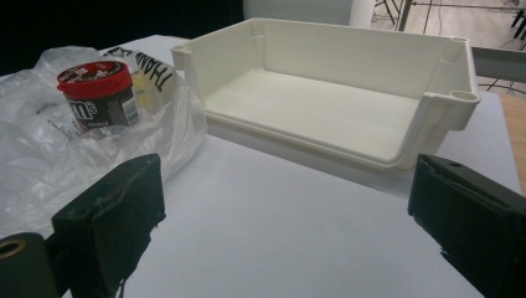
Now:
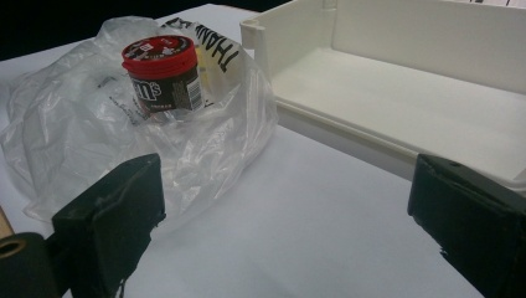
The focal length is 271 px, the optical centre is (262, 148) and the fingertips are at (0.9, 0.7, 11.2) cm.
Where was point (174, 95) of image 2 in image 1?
[110, 113]
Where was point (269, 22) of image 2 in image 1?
[198, 47]
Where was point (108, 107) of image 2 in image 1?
[46, 129]
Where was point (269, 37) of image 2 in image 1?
[198, 60]
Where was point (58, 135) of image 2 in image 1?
out of view
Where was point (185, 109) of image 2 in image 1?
[122, 126]
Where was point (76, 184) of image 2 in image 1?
[8, 197]
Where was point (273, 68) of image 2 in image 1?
[206, 87]
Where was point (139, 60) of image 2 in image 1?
[73, 82]
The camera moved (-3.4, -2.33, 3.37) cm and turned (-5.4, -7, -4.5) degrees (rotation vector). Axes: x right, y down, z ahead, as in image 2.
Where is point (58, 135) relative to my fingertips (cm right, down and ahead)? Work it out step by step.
In image 1: out of view, so can't triangulate
Depth ≈ 19.6 cm
Right of the camera ≈ -14.9 cm
Down from the camera ≈ -0.9 cm
From the fingertips = (right, down, depth) - fingertips = (-14.9, -0.9, 19.6) - (0.9, 0.7, 11.2) = (-15.8, -1.6, 8.4) cm
Is that point where the fingertips would close? no
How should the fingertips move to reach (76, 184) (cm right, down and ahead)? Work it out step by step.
In image 1: (8, 197)
Lens distortion: small
Corrected for the turn = (8, 197) rotated by (5.4, 7, 4.5) degrees = (64, 151)
Shift in y = 151 - 184 = -33 px
Pixels from centre = 151 - 148 = 3 px
Depth = (focal length · move down - pixels from centre · move ahead) / shift = (271 · (-2.33) - 3 · 3.37) / (-33) = (-631.43 - 10.11) / (-33) = -641.54 / (-33) = 19.4 cm
Right of the camera ≈ -13.5 cm
Down from the camera ≈ 2.6 cm
From the fingertips = (right, down, depth) - fingertips = (-13.5, 2.6, 19.4) - (0.9, 0.7, 11.2) = (-14.4, 1.9, 8.2) cm
Is that point where the fingertips would close? no
